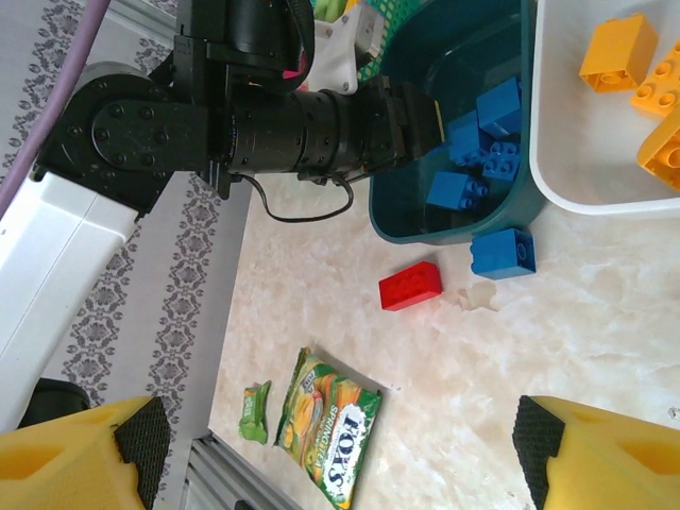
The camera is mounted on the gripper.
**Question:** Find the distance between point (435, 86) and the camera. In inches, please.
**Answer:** About 18.3 in.

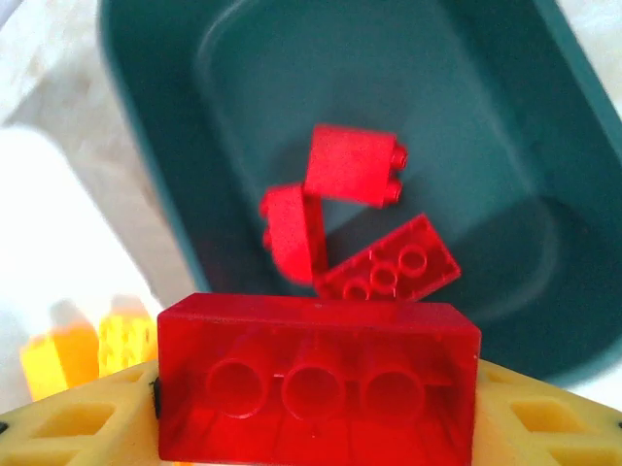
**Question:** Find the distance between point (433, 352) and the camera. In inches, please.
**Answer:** About 2.8 in.

